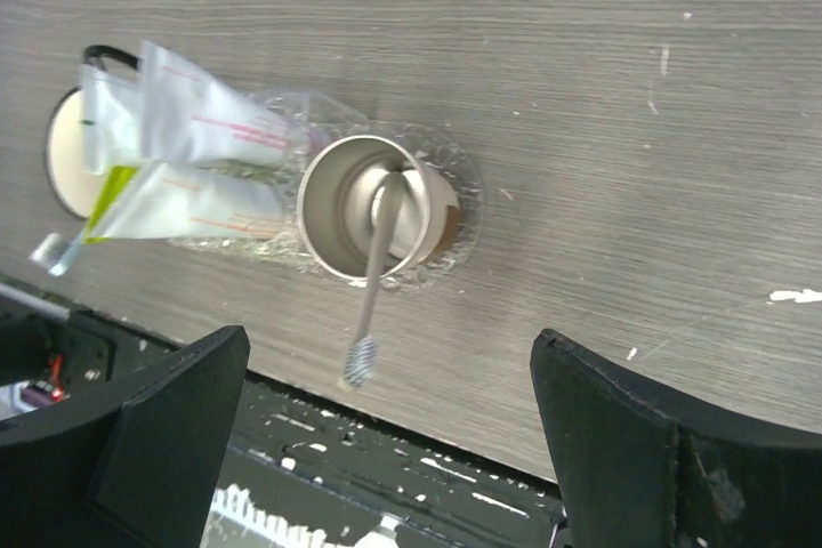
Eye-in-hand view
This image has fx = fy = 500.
the grey toothbrush @ (362, 356) horizontal side vs hand - Left.
